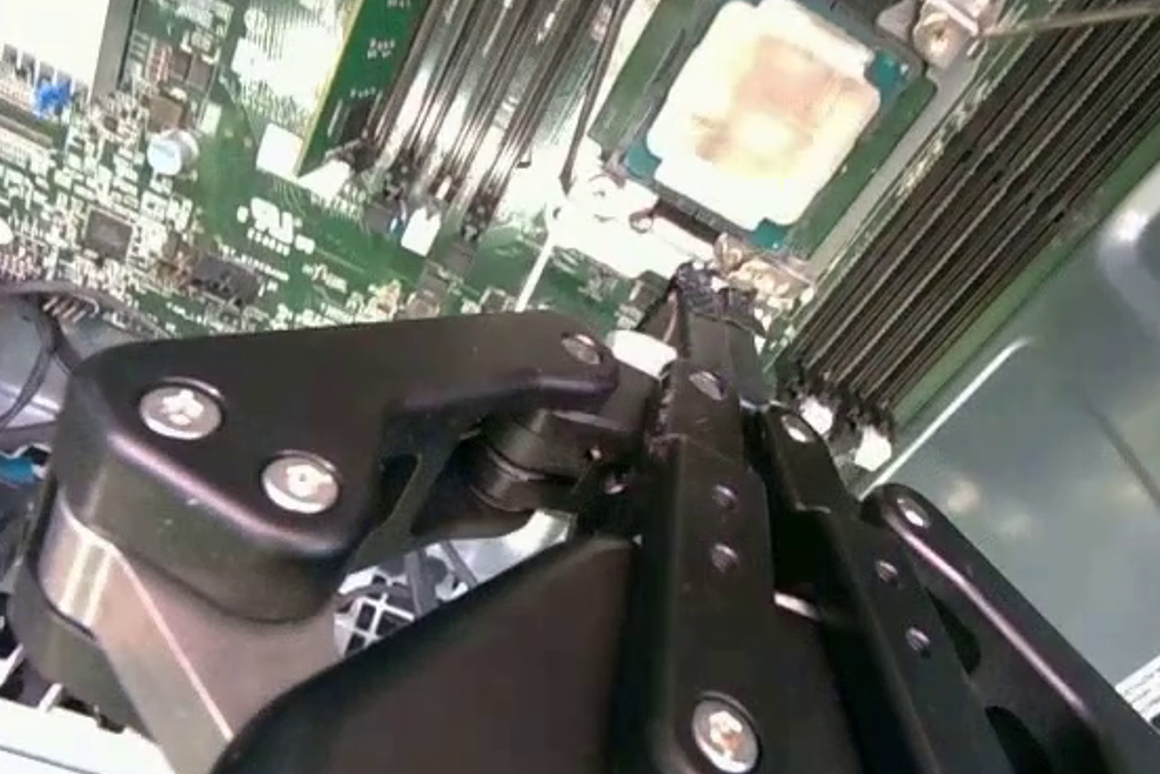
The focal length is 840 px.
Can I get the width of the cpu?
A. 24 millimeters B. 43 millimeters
B
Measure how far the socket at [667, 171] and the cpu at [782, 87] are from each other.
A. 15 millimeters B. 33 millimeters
B
